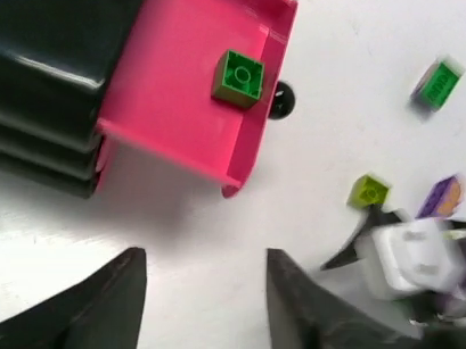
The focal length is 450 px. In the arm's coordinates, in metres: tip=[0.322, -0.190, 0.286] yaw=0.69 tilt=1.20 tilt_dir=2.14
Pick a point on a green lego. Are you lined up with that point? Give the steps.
Green lego: pixel (237, 75)
Where the gripper would land if lowered straight down: (125, 312)
Offset right in the image ≈ 0.059 m
Offset up in the image ≈ 0.168 m
Image right, in the arm's axes = (cos(yaw), sin(yaw)) = (cos(0.69), sin(0.69)) = (0.771, 0.637)
Image up, in the arm's axes = (-sin(yaw), cos(yaw)) = (-0.637, 0.771)
Move = offset right * image right + offset up * image up = 0.059 * (0.771, 0.637) + 0.168 * (-0.637, 0.771) = (-0.062, 0.167) m
New position = tip + move = (0.322, -0.190) + (-0.062, 0.167) = (0.260, -0.023) m
Length of the move = sqrt((-0.062)^2 + 0.167^2) = 0.178 m
Lined up (within 0.02 m)? 0.178 >= 0.02, so no
